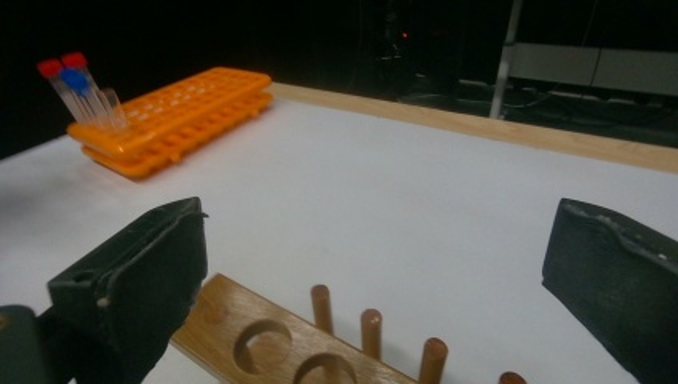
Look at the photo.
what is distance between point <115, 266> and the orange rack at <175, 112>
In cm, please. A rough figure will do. 42 centimetres.
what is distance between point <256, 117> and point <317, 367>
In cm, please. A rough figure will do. 43 centimetres.
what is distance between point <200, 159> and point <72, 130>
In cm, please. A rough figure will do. 15 centimetres.
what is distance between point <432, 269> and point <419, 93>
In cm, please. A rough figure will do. 196 centimetres.
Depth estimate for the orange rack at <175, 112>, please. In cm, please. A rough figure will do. 43 centimetres.
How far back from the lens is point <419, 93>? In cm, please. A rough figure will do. 207 centimetres.
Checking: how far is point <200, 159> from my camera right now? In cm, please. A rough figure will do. 43 centimetres.
